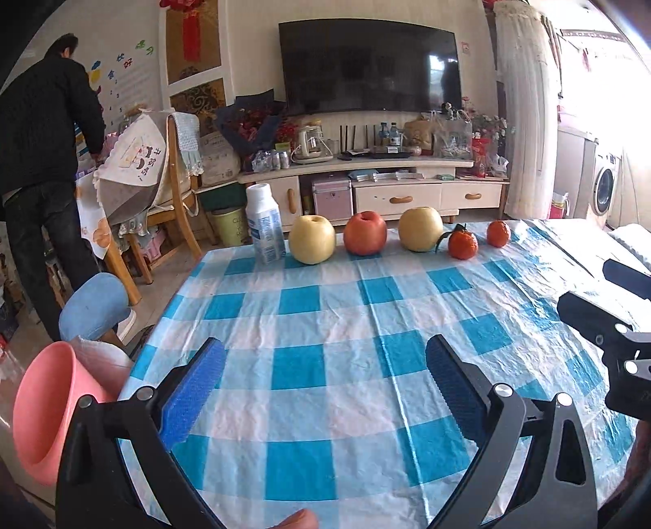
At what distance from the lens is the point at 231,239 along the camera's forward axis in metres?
1.51

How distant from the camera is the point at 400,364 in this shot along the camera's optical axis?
236 mm

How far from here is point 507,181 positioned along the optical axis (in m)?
1.36

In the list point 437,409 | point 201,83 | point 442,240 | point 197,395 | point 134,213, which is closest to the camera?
point 197,395

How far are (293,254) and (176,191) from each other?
1.05 meters

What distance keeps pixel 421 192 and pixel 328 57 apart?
3.431 ft

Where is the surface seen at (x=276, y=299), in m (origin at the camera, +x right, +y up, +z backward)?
(-0.072, -0.042, -0.346)

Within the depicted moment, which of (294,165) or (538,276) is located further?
(294,165)

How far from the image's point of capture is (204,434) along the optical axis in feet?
0.58

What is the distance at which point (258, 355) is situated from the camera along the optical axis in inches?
10.28

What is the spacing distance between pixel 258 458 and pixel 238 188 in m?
1.44

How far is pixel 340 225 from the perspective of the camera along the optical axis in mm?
1479

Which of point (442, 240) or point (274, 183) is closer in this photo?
point (442, 240)

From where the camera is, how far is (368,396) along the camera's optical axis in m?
0.21

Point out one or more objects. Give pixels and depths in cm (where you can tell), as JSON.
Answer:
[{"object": "white bottle", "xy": [265, 224], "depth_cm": 39.4}, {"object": "table", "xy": [317, 317], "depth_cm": 30.9}, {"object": "red apple", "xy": [365, 233], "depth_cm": 39.4}, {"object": "blue chair", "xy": [95, 305]}, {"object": "pink bin", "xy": [44, 410]}]

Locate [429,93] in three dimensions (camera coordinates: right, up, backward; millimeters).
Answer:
(694, 1191, -1281)

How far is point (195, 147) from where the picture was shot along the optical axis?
1136mm

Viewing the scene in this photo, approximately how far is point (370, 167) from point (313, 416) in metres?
1.46
